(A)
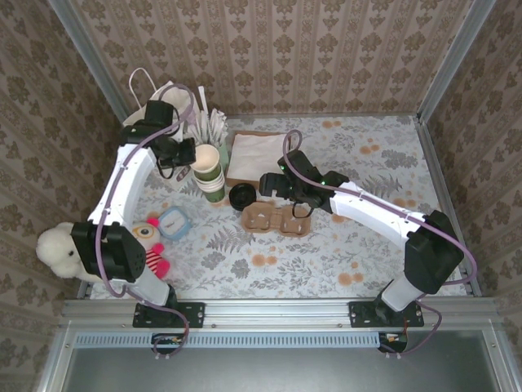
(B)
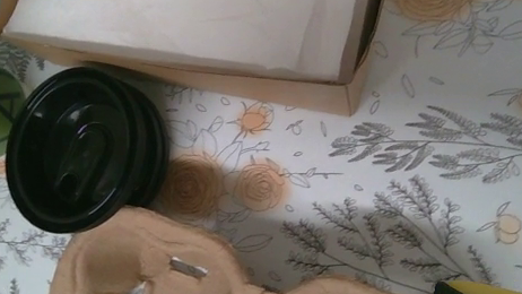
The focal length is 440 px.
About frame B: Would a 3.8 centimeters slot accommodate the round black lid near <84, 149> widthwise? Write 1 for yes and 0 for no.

0

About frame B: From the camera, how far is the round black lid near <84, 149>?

25.3 centimeters

